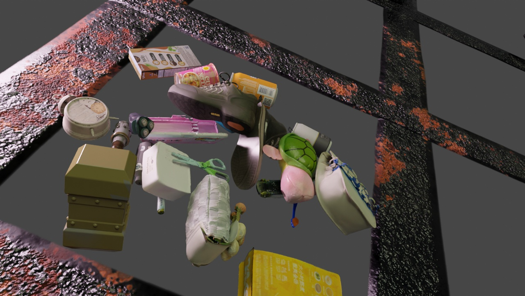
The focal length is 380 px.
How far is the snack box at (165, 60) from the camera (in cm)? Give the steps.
Edge pixels: (131, 64), (198, 60)
Real size ≈ 20.0 cm
Size in pixels = sqrt((198 - 131)^2 + (64 - 60)^2) = 67 px
Depth = focal length * real size / size in pixels = 380 * 20.0 / 67 = 113.4 cm
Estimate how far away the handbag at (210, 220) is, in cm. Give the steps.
Edge pixels: (212, 174), (198, 266)
Real size ≈ 19.3 cm
Size in pixels = sqrt((212 - 198)^2 + (266 - 174)^2) = 93 px
Depth = focal length * real size / size in pixels = 380 * 19.3 / 93 = 78.9 cm
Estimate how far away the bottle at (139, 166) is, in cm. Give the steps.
Edge pixels: (146, 141), (135, 183)
Real size ≈ 9.9 cm
Size in pixels = sqrt((146 - 135)^2 + (183 - 141)^2) = 43 px
Depth = focal length * real size / size in pixels = 380 * 9.9 / 43 = 87.5 cm
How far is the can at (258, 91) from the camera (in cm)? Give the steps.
Edge pixels: (232, 72), (274, 101)
Real size ≈ 15.2 cm
Size in pixels = sqrt((274 - 232)^2 + (101 - 72)^2) = 51 px
Depth = focal length * real size / size in pixels = 380 * 15.2 / 51 = 113.3 cm
